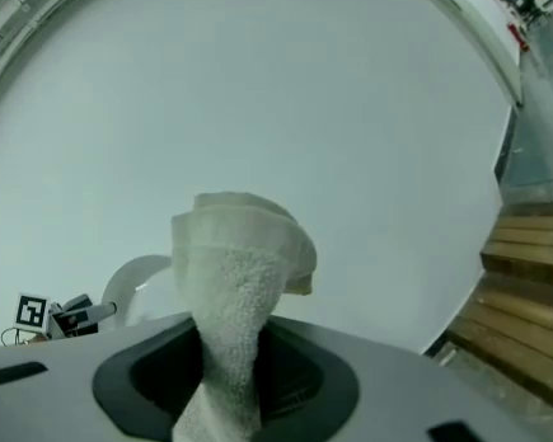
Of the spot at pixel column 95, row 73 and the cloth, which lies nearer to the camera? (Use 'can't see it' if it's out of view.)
the cloth
